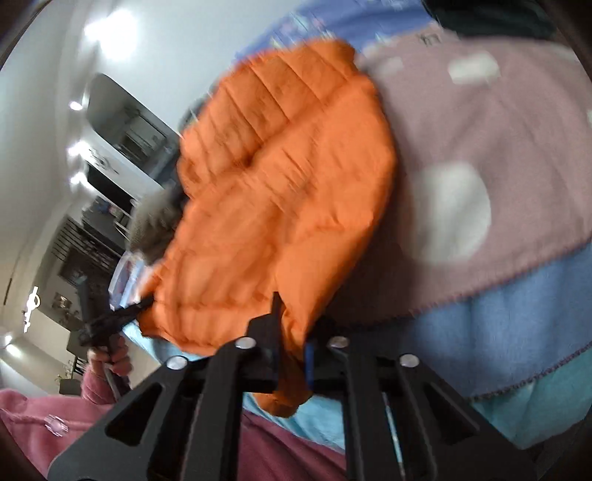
What distance separates the surface at (174, 208) from the camera?
59 centimetres
Depth reading at the surface at (215, 59)?
116 centimetres
Which has more distance from the camera: the surface at (399, 374) or the surface at (396, 285)?
The surface at (396, 285)
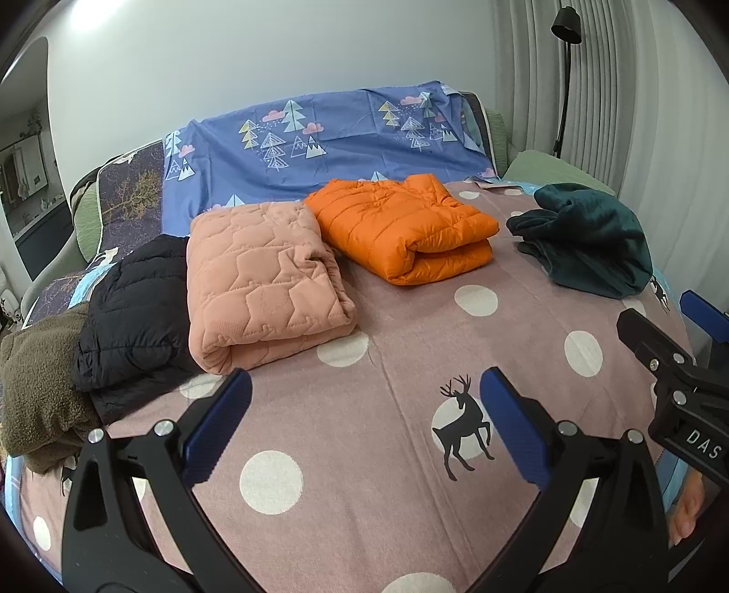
What distance separates the surface at (451, 382) from the camera?
25 centimetres
Depth reading at the surface at (575, 405)?
20 centimetres
Which has more distance from the camera: the surface at (264, 330) or the surface at (464, 136)?
The surface at (464, 136)
